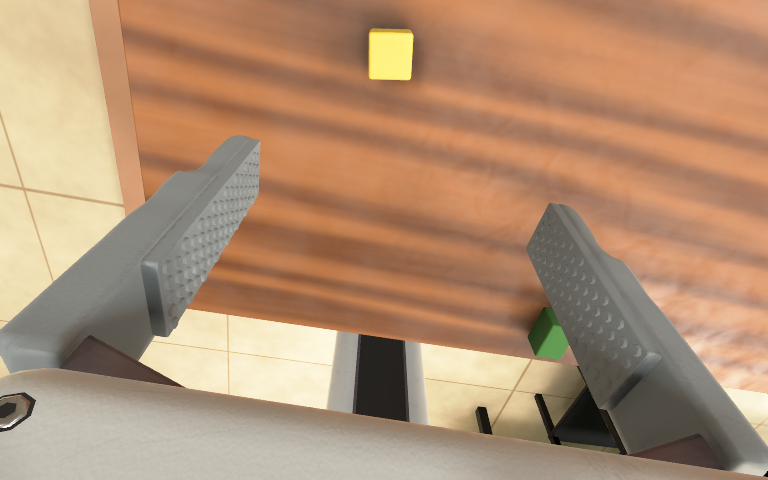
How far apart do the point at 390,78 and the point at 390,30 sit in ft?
0.098

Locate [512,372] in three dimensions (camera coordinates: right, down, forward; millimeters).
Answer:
(532, 548, 1626)

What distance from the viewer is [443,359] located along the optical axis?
1.585m

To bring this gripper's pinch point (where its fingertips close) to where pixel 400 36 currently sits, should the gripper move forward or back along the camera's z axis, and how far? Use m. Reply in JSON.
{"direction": "forward", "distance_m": 0.099}

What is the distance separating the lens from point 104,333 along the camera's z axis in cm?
6.9

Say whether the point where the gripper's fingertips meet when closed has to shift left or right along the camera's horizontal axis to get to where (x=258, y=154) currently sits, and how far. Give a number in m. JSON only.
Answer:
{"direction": "left", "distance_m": 0.050}

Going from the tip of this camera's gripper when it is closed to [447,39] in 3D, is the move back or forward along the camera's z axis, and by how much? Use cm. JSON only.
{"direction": "forward", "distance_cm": 12.5}

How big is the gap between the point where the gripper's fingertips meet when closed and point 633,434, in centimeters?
9.6

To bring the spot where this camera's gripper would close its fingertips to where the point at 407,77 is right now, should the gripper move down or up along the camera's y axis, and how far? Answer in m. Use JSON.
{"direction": "up", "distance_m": 0.091}

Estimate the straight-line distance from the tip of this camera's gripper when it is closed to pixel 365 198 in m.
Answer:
0.192

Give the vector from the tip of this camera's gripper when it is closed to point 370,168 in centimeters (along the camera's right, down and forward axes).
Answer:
(-1.8, -4.3, 17.5)

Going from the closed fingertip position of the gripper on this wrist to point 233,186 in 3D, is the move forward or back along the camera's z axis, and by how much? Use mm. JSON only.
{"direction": "back", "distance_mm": 31}

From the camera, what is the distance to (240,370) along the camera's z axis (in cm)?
162.6

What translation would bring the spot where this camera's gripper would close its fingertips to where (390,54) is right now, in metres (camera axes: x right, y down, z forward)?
(-0.003, -0.103, 0.104)

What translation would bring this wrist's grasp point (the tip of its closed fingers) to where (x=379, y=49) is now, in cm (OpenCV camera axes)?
(-1.0, -10.5, 10.3)

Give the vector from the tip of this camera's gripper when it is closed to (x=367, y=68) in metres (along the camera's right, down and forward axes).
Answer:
(-0.019, -0.107, 0.135)

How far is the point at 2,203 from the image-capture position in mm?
1215

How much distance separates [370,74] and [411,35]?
3.4 centimetres

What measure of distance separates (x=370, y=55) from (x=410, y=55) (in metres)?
0.025

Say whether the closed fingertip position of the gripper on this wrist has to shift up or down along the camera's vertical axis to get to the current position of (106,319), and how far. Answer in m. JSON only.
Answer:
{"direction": "down", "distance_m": 0.029}
